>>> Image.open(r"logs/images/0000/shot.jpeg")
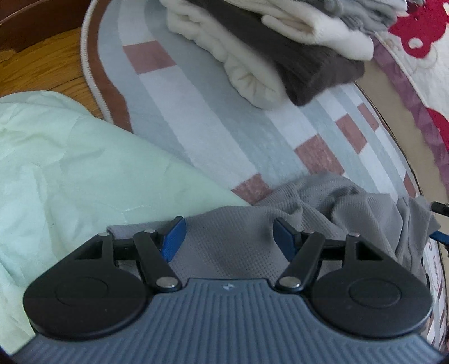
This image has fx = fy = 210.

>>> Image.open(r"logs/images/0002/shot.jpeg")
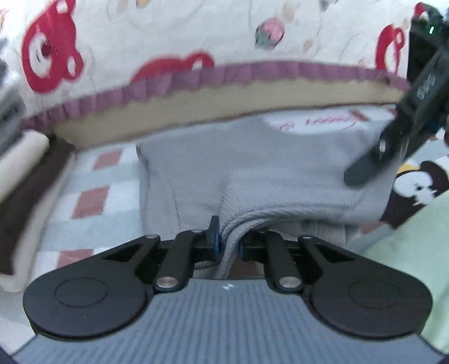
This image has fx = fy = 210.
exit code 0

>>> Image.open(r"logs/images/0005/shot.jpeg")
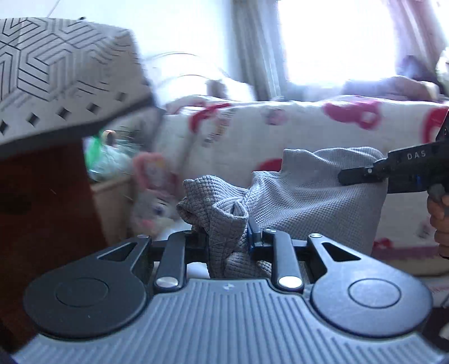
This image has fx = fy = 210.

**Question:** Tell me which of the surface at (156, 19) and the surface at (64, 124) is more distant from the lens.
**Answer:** The surface at (156, 19).

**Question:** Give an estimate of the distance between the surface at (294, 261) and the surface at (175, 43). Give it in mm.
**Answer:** 1549 millimeters.

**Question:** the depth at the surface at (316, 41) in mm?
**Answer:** 1720 millimeters.

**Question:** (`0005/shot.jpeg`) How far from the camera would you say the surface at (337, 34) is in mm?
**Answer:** 1565 millimeters.

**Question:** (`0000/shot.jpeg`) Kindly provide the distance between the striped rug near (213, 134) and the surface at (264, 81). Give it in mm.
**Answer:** 85 millimeters.

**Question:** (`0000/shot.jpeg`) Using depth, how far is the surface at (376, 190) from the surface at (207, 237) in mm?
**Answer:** 306 millimeters.

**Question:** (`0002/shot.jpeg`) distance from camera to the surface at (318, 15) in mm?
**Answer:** 365 millimeters.

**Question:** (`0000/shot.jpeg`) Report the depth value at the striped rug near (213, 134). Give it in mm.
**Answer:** 214 millimeters.

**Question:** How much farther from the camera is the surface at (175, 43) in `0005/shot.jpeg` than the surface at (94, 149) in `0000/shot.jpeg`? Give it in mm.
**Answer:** 1087 millimeters.

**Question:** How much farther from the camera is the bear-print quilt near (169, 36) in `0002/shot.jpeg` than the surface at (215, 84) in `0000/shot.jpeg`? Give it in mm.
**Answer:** 114 millimeters.

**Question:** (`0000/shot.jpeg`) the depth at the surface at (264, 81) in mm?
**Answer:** 217 millimeters.

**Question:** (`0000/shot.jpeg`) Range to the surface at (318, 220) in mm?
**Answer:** 178 millimeters.

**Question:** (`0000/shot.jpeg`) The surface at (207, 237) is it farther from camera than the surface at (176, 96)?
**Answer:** No.

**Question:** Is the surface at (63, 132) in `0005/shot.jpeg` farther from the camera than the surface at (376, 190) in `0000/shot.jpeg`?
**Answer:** No.

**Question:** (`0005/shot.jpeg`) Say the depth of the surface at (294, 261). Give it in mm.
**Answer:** 75 millimeters.

